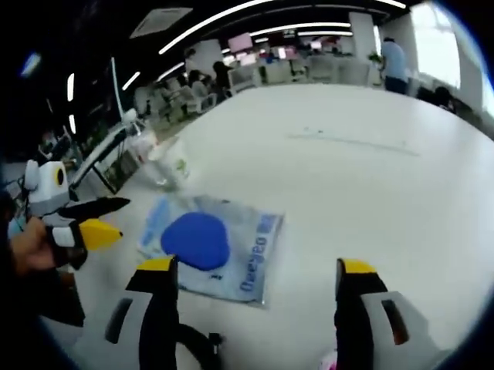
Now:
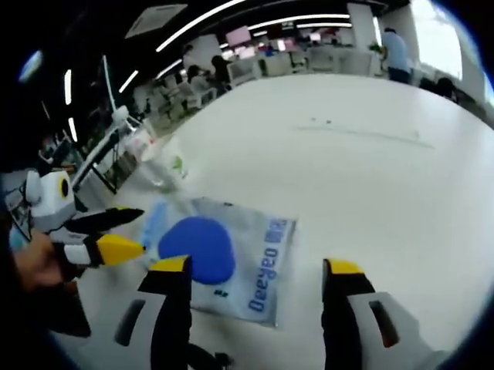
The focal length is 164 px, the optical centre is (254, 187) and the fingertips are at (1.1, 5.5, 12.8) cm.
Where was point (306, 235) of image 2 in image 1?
[293, 229]
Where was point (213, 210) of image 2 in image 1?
[212, 207]
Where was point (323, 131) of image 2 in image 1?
[316, 139]
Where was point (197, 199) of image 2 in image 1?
[198, 196]
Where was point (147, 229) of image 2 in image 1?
[150, 223]
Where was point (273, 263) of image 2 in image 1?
[262, 250]
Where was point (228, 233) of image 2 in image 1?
[225, 226]
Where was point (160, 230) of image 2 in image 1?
[163, 223]
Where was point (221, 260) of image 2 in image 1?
[218, 249]
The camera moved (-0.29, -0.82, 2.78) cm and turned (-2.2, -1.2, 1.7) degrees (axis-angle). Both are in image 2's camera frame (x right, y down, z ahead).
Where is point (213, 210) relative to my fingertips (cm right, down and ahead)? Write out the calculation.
In image 1: (212, 207)
Lens distortion: small
Without the rotation = (212, 207) rotated by (2.2, 1.2, -1.7) degrees = (216, 202)
Parallax in y = 202 - 210 = -8 px, too small to triangulate
Estimated depth ≈ 19.1 cm
Right of the camera ≈ -5.0 cm
Down from the camera ≈ 2.8 cm
Offset = (right, down, depth) - fingertips = (-5.0, 2.8, 19.1) - (1.1, 5.5, 12.8) = (-6.1, -2.7, 6.3) cm
Would the fingertips close on that exact spot? no
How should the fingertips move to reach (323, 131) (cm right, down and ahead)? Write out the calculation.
In image 1: (316, 139)
Lens distortion: small
Without the rotation = (316, 139) rotated by (2.2, 1.2, -1.7) degrees = (319, 130)
Parallax in x = 319 - 323 = -4 px, too small to triangulate
Estimated depth ≈ 26.3 cm
Right of the camera ≈ 12.4 cm
Down from the camera ≈ -10.1 cm
Offset = (right, down, depth) - fingertips = (12.4, -10.1, 26.3) - (1.1, 5.5, 12.8) = (11.3, -15.6, 13.5) cm
Would the fingertips close on that exact spot? no
